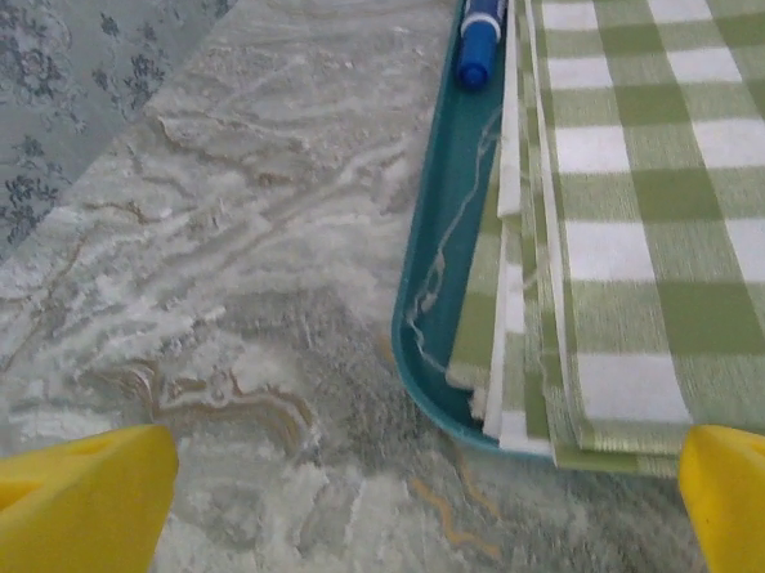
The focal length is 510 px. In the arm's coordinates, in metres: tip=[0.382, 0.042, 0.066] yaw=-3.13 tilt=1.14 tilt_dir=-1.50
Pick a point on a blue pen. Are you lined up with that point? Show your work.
Blue pen: at (484, 7)
Going straight down, the gripper lands at: (447, 517)
Offset right in the picture ≈ 0.026 m
Offset up in the picture ≈ 0.214 m
Picture right, in the arm's axes = (cos(yaw), sin(yaw)) = (cos(-3.13), sin(-3.13)) = (-1.000, -0.012)
Picture up, in the arm's axes = (-sin(yaw), cos(yaw)) = (0.012, -1.000)
Move = offset right * picture right + offset up * picture up = 0.026 * (-1.000, -0.012) + 0.214 * (0.012, -1.000) = (-0.023, -0.214) m
Goal = tip + move = (0.382, 0.042) + (-0.023, -0.214) = (0.359, -0.172) m
Distance to move = sqrt((-0.023)^2 + (-0.214)^2) = 0.215 m
Lined up (within 0.02 m)? 0.215 >= 0.02, so no
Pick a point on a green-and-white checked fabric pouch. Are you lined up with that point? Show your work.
Green-and-white checked fabric pouch: at (679, 65)
Going straight down, the gripper lands at: (447, 517)
Offset right in the picture ≈ 0.104 m
Offset up in the picture ≈ 0.168 m
Picture right, in the arm's axes = (cos(yaw), sin(yaw)) = (cos(-3.13), sin(-3.13)) = (-1.000, -0.012)
Picture up, in the arm's axes = (-sin(yaw), cos(yaw)) = (0.012, -1.000)
Move = offset right * picture right + offset up * picture up = 0.104 * (-1.000, -0.012) + 0.168 * (0.012, -1.000) = (-0.102, -0.169) m
Goal = tip + move = (0.382, 0.042) + (-0.102, -0.169) = (0.280, -0.127) m
Distance to move = sqrt((-0.102)^2 + (-0.169)^2) = 0.197 m
Lined up (within 0.02 m)? 0.197 >= 0.02, so no
